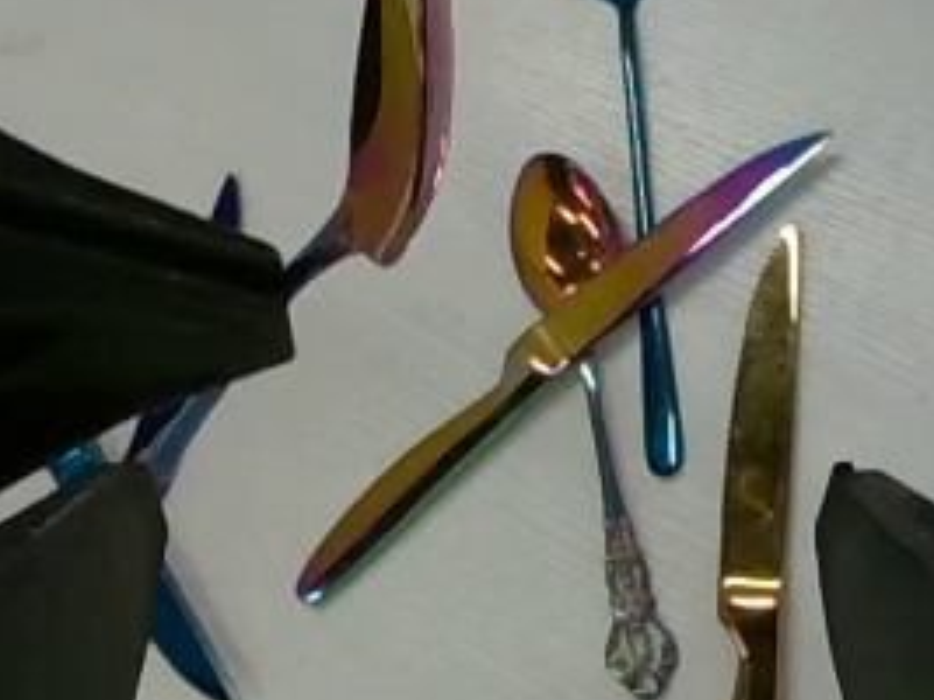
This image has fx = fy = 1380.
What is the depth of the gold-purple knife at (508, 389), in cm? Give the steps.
Actual span ~ 20.2 cm
Edge pixels: (299, 577), (780, 145)
Apparent span = sqrt((780 - 299)**2 + (577 - 145)**2) = 647 px
Distance = focal length * actual span / apparent span = 1380 * 20.2 / 647 = 43.1 cm
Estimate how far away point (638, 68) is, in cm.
44.3
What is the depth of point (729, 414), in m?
0.406
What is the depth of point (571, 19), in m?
0.457
